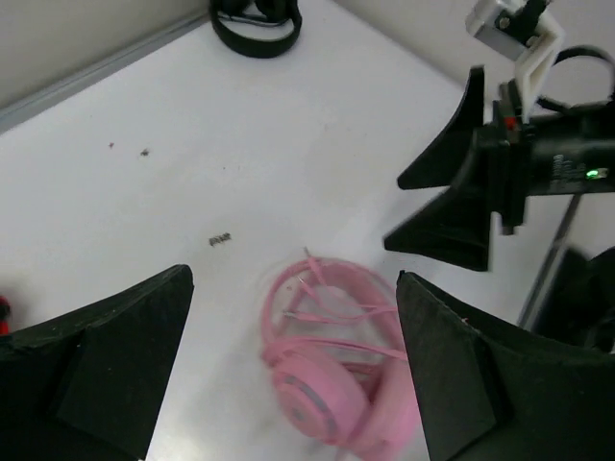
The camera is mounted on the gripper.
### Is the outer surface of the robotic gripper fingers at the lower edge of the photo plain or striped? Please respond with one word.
Plain

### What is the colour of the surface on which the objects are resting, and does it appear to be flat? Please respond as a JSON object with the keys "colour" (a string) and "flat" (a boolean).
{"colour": "white", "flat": true}

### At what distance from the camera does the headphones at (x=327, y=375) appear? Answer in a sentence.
It's about 34.5 cm away.

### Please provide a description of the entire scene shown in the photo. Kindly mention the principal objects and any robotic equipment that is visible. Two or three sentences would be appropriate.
A pair of pink headphones with a pink cable lies on a white surface, between the two dark gripper fingers at the lower edge of the photo. Another robotic arm with a black gripper extends in from the right. A black, loop-shaped object rests near the top edge, and a small part of something red is visible at the left edge.

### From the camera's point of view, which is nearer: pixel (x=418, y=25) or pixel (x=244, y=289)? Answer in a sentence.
It's pixel (x=244, y=289).

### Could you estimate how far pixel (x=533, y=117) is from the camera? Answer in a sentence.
It's about 24.8 cm away.

